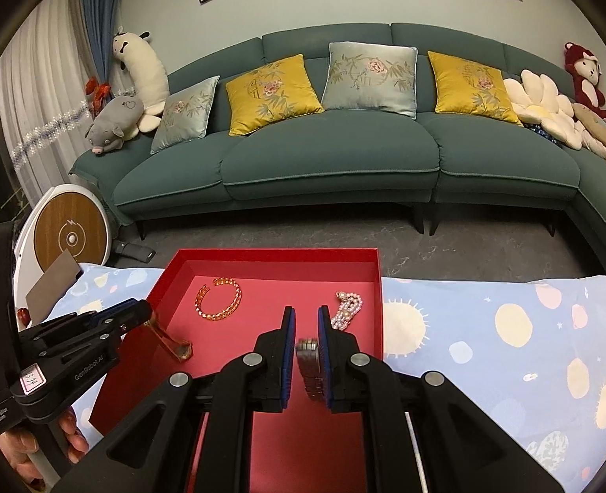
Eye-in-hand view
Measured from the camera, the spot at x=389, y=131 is 67 cm away.
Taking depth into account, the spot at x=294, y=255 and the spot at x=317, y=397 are 14 cm apart.
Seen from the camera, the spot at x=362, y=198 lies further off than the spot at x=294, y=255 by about 49 cm.
